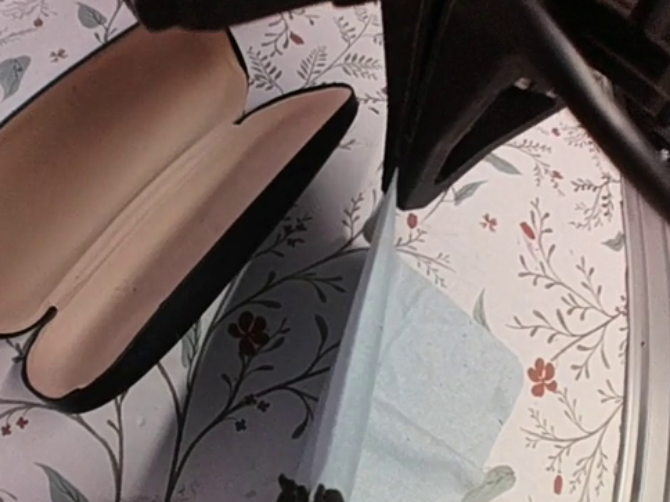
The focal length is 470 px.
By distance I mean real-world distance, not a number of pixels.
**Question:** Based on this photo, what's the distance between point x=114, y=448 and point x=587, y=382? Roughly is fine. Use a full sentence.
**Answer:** In the real scene, point x=114, y=448 and point x=587, y=382 are separated by 208 mm, point to point.

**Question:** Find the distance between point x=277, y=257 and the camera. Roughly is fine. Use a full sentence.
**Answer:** The z-distance from the camera to point x=277, y=257 is 185 mm.

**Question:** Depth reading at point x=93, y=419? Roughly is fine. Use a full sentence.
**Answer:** From the viewpoint of this photo, point x=93, y=419 is 135 mm away.

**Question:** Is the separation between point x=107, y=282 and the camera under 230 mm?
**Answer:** Yes.

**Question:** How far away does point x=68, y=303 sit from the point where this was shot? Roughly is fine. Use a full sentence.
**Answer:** Along the camera's viewing axis, point x=68, y=303 is 146 mm out.

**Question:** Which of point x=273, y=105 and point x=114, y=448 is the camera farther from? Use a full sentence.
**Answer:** Between point x=273, y=105 and point x=114, y=448, the one lying at greater depth is point x=273, y=105.

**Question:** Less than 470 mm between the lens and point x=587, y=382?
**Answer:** Yes.

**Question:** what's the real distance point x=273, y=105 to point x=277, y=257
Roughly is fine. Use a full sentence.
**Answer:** The Euclidean distance from point x=273, y=105 to point x=277, y=257 measures 72 mm.

